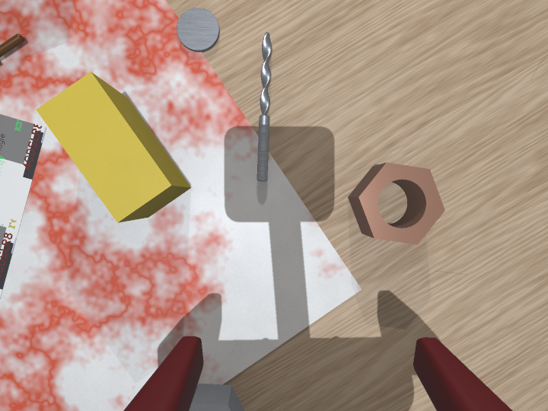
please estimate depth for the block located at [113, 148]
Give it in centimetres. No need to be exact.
Roughly 13 cm.
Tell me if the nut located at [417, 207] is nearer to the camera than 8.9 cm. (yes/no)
No.
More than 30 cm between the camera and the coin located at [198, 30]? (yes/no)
No.
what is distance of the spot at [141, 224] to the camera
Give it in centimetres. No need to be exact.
Roughly 17 cm.
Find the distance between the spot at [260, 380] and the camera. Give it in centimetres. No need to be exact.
Roughly 17 cm.
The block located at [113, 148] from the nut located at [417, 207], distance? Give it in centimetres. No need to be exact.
Roughly 15 cm.
